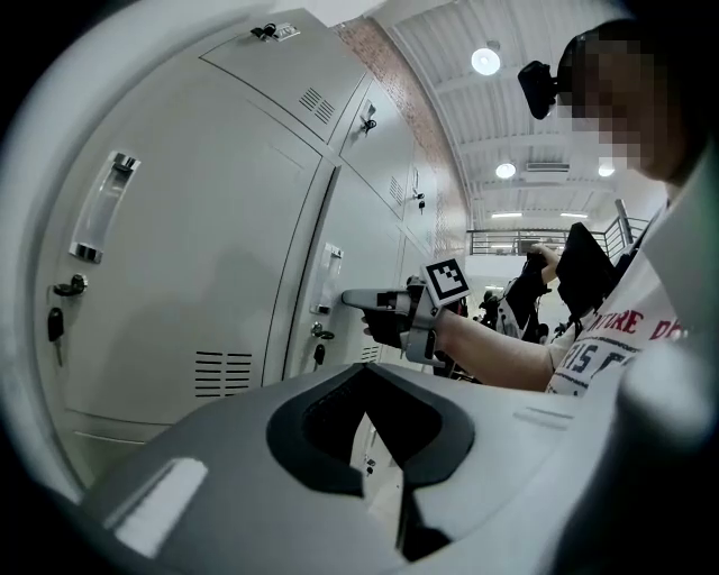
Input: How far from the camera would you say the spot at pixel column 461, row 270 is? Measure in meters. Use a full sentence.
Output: The scene depth at the spot at pixel column 461, row 270 is 0.224 meters.
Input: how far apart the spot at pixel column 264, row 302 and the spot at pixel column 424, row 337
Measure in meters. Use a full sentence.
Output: The straight-line distance between the spot at pixel column 264, row 302 and the spot at pixel column 424, row 337 is 0.216 meters.
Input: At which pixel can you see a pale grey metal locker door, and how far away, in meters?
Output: column 362, row 212, 0.328 meters
